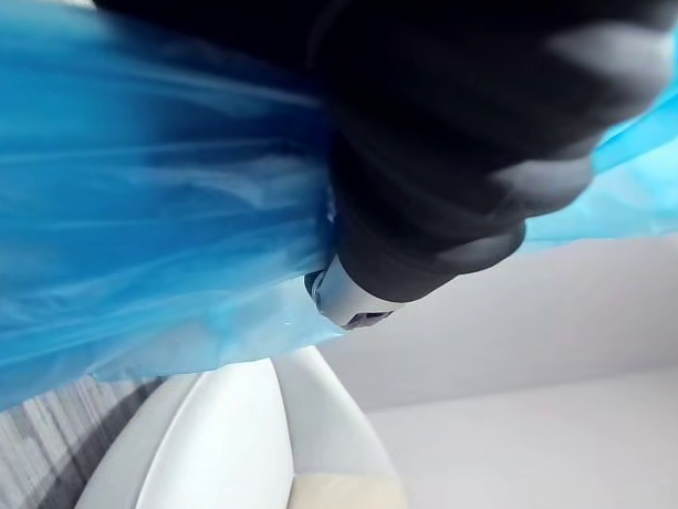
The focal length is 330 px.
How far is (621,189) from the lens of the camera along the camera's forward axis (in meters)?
0.110

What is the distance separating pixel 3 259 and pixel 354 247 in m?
0.085

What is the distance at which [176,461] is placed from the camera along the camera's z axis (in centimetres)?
53.6

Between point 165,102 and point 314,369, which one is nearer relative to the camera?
point 165,102

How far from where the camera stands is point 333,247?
0.309 feet

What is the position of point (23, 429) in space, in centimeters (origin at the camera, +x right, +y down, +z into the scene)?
(-60.5, 33.7, 63.8)

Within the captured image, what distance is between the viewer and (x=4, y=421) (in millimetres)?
609

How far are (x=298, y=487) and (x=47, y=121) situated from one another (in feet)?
3.345

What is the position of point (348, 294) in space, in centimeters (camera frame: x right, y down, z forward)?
(0.3, 1.3, 10.7)

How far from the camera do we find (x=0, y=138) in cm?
6.5

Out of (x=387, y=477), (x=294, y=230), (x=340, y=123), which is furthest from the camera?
(x=387, y=477)

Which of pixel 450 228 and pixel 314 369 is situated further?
pixel 314 369

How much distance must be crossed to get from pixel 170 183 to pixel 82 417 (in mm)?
953

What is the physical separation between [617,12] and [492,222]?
33mm

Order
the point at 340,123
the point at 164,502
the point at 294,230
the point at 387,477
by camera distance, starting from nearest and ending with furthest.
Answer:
the point at 340,123
the point at 294,230
the point at 164,502
the point at 387,477

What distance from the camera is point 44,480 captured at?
650 mm

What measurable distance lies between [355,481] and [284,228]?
38.49 inches

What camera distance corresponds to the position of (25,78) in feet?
0.198

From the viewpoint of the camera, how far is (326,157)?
0.083 m

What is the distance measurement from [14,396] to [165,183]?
10.1 centimetres

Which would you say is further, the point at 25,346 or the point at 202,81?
the point at 25,346

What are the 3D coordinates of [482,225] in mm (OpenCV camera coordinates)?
(27, -6, 63)

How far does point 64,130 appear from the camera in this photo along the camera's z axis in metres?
0.067
